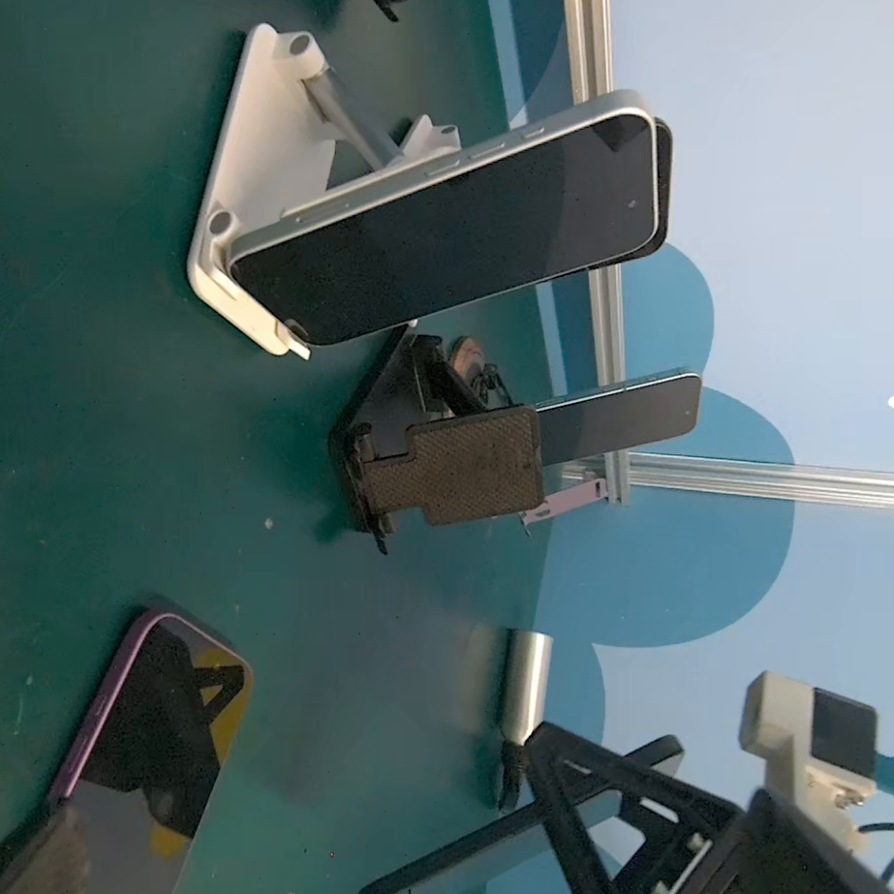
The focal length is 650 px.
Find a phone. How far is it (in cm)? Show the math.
Position in the image: (482, 222)
Edge pixels: (261, 302), (658, 161)
Span in pixels = √((658 − 261)² + (302 − 161)²) = 421 px
True span ≈ 14.6 cm
Depth = focal length × true span / span in pixels = 650 × 14.6 / 421 = 22.5 cm
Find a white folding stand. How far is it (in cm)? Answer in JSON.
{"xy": [289, 121], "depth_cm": 26.2}
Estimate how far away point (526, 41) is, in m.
0.542
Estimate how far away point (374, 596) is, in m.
0.396
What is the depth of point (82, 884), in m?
0.088
